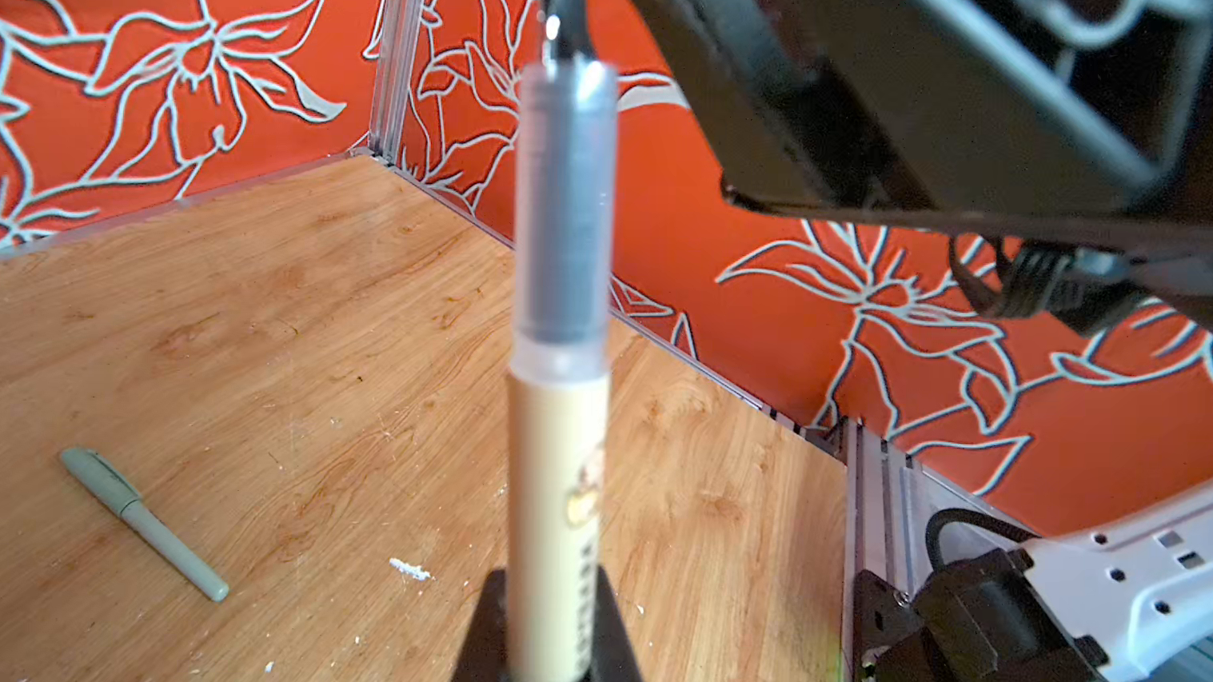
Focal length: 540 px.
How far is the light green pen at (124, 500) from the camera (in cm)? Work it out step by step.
True size ≈ 13.8 cm
Endpoints: (69, 449), (226, 596)
Size in pixels = √((226 - 69)² + (596 - 449)²) = 215 px
Depth = focal length · true size / size in pixels = 540 · 13.8 / 215 = 34.7 cm
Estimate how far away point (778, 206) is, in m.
0.101
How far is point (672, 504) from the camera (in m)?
0.471
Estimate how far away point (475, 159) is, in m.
0.780
